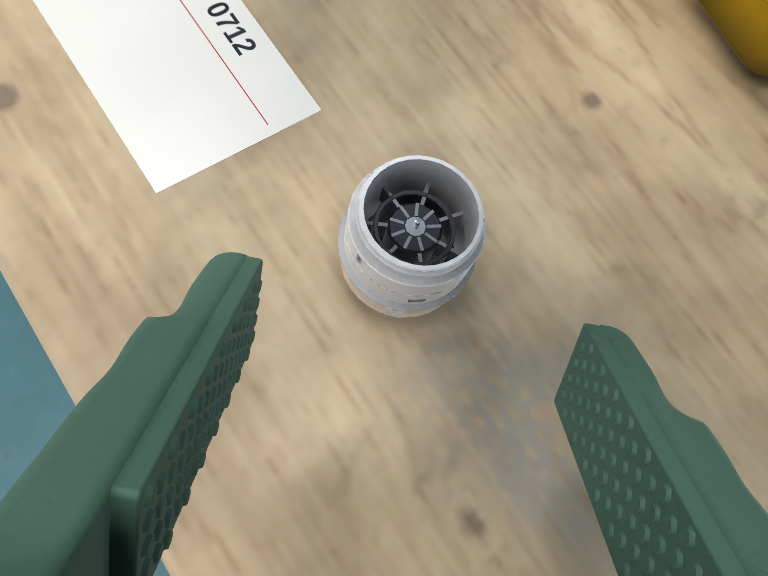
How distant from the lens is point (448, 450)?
0.226 m

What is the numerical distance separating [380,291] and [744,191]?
18.1 cm

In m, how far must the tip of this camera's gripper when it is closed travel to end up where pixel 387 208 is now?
0.079

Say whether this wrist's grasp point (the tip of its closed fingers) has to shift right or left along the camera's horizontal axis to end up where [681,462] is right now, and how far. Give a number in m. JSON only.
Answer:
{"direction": "right", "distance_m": 0.039}

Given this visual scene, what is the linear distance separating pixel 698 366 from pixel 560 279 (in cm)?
6.4

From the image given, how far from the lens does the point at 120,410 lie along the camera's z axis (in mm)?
81

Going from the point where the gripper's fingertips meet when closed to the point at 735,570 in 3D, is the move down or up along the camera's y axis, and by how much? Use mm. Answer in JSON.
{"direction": "down", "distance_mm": 28}

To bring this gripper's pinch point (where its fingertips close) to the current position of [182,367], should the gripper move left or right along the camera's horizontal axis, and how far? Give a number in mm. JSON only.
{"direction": "left", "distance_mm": 37}

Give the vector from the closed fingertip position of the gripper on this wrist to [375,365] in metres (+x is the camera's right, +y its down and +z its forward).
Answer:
(-0.010, 0.021, 0.086)

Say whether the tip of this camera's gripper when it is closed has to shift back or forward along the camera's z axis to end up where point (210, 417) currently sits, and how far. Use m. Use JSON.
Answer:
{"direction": "back", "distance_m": 0.042}

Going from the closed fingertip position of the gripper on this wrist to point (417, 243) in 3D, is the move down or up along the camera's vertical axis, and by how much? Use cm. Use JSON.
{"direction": "up", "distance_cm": 2.2}

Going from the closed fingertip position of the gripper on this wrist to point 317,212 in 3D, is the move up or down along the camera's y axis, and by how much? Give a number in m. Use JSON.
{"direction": "up", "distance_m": 0.038}

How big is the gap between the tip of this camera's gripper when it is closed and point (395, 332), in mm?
92

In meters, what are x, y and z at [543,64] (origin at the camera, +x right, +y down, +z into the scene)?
(0.073, -0.103, 0.287)

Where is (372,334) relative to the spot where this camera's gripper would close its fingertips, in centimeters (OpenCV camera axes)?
(-1.2, 1.0, 9.0)

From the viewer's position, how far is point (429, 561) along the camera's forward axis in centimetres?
21.3

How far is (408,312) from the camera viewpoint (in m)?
0.222

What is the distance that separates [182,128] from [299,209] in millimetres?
59

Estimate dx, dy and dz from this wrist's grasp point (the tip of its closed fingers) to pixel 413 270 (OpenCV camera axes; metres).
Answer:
(0.002, -0.013, 0.046)

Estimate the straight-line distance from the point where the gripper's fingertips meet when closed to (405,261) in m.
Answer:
0.062
